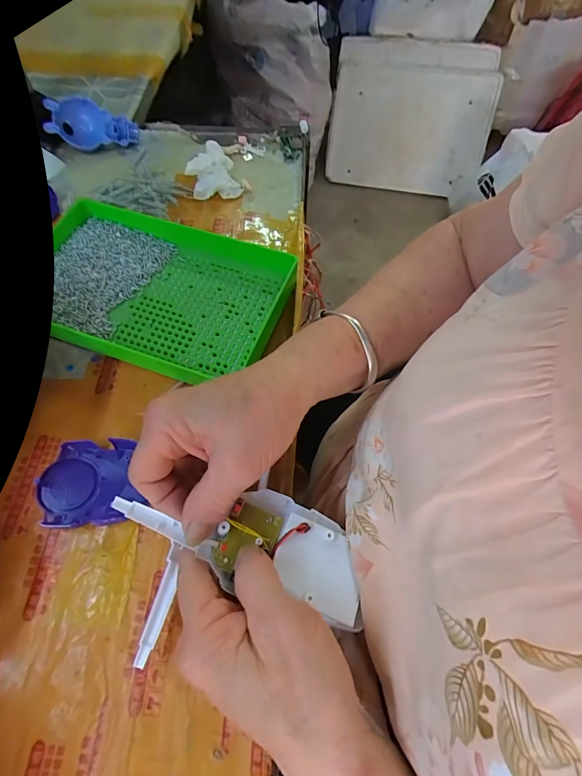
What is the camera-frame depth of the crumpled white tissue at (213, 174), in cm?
45.3
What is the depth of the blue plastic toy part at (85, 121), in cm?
47.1
